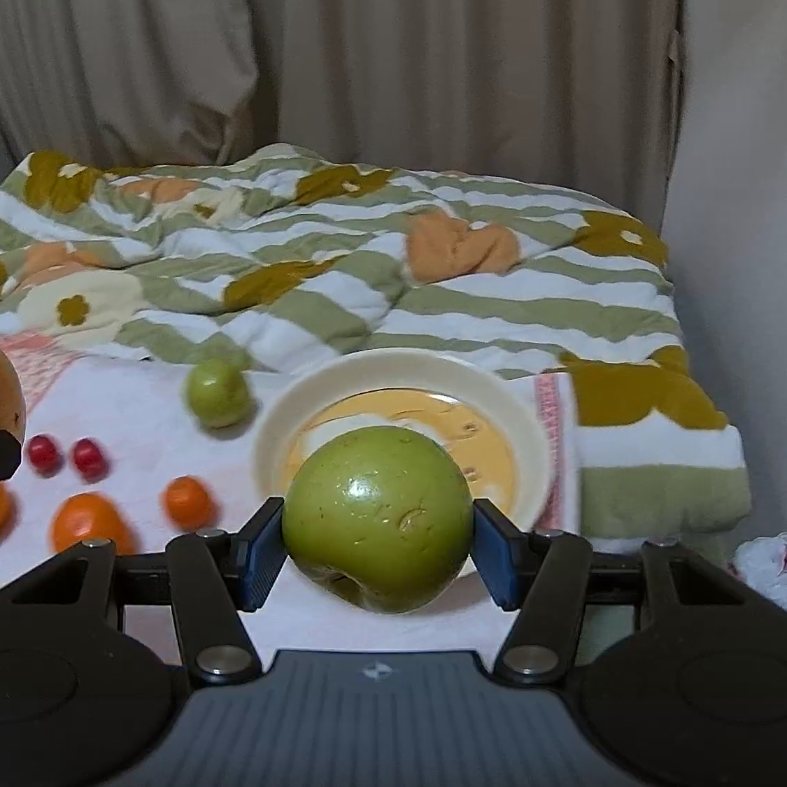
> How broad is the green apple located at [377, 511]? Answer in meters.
I'd estimate 0.046 meters.
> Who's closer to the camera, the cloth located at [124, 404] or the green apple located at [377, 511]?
Should be the green apple.
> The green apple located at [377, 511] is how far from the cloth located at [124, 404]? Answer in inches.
I get 15.0 inches.
